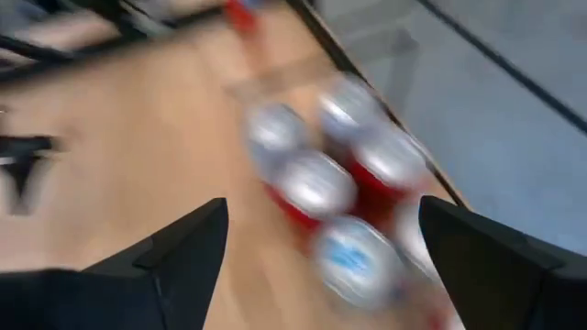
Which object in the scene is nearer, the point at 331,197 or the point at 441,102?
the point at 331,197

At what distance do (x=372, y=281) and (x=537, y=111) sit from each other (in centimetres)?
138.2

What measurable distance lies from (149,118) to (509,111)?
1.32m

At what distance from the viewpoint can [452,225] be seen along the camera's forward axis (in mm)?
86

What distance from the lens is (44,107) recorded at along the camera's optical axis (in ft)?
1.88

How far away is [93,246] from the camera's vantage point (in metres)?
0.41

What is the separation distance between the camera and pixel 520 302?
0.211 feet

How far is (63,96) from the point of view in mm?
582

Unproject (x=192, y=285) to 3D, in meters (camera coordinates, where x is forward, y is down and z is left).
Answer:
(0.079, 0.033, 0.027)

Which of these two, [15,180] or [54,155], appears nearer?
[15,180]

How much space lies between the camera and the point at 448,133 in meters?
1.16

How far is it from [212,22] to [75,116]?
1.111ft

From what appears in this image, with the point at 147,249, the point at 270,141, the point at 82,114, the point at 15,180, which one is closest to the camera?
the point at 147,249

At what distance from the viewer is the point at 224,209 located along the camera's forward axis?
10.3 centimetres

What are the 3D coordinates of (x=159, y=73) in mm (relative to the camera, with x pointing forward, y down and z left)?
(585, -182, 263)

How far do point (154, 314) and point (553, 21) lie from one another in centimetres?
201.7

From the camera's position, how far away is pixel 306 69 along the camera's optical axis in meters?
0.54

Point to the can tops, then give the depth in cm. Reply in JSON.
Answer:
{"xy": [315, 183], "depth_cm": 23.7}
